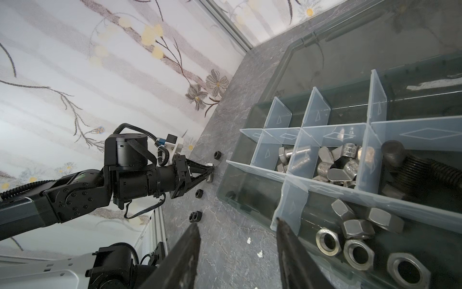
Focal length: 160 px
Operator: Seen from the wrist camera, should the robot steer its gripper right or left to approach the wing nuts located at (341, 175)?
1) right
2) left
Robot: 1) right
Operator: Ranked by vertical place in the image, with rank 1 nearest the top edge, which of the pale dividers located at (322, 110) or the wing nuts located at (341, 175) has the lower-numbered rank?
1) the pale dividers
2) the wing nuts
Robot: 1) the pale dividers
